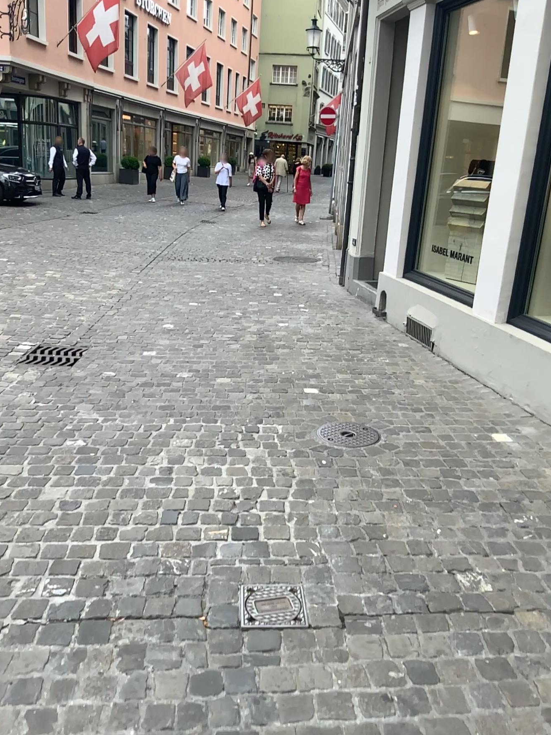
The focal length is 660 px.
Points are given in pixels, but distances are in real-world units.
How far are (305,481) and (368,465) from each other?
14.0 inches

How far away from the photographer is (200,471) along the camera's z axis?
3.02 metres

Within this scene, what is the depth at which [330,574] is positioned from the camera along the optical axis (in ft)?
7.50

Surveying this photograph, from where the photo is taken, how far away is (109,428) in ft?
11.4

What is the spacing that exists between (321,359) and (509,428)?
5.09ft

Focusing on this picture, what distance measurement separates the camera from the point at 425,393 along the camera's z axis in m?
4.19

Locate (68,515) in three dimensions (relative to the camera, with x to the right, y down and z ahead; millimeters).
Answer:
(-802, 574, 2596)

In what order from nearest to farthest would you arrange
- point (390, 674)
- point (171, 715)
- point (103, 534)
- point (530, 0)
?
point (171, 715) → point (390, 674) → point (103, 534) → point (530, 0)

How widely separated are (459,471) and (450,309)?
6.36ft

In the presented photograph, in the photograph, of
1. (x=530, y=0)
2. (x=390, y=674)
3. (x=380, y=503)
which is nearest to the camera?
(x=390, y=674)

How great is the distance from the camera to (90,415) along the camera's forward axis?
3.63m

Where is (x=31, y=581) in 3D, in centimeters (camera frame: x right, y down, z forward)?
(-80, 70, 219)

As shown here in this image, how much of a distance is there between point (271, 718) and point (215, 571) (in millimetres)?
656

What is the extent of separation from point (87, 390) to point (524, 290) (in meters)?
2.85

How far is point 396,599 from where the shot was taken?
216cm

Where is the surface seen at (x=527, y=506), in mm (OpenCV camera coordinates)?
(1062, 583, 2794)

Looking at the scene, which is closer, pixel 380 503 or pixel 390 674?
pixel 390 674

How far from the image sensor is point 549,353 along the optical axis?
377cm

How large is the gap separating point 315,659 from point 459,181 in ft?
12.5

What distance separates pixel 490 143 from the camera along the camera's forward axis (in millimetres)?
4303

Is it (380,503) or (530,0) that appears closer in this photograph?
(380,503)

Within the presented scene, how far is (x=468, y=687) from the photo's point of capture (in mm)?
1795

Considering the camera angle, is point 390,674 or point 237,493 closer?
point 390,674
